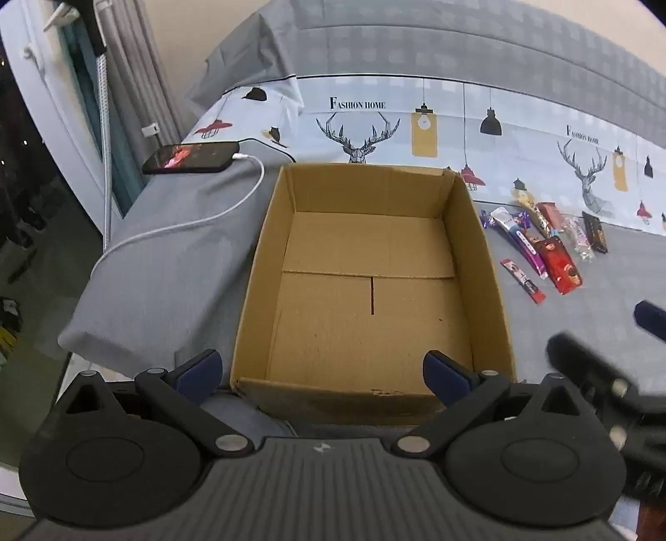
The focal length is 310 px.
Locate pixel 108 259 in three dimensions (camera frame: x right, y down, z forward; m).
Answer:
(-0.258, -0.022, 0.301)

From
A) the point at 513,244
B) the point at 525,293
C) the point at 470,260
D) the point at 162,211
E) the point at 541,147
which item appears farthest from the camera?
the point at 541,147

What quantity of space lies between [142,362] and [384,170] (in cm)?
41.0

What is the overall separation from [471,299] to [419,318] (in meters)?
0.07

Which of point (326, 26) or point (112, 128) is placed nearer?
point (326, 26)

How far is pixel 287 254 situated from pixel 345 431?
0.27m

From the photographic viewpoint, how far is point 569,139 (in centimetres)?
53.8

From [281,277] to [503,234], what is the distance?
1.356 feet

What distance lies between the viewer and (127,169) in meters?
0.70

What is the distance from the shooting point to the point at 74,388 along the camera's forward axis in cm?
6.9

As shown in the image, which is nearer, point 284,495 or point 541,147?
point 284,495

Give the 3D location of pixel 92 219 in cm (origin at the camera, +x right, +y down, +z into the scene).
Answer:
(-83.7, -21.2, 86.3)

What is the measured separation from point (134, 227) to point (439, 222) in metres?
0.46

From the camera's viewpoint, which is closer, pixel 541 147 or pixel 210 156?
pixel 210 156

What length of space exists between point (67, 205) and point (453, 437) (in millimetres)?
1221

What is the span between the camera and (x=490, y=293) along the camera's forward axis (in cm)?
31.8

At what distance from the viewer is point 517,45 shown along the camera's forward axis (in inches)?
17.91

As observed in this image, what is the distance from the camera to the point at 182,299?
12.00 inches

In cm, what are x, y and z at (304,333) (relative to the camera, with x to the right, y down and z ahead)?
(-2.8, 7.0, 39.1)

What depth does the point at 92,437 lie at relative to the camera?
0.05 meters

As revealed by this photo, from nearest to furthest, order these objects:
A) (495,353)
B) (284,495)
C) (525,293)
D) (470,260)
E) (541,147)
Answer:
(284,495)
(495,353)
(470,260)
(525,293)
(541,147)

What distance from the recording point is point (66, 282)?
0.89 m

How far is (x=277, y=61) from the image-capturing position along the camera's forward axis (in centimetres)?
56.3
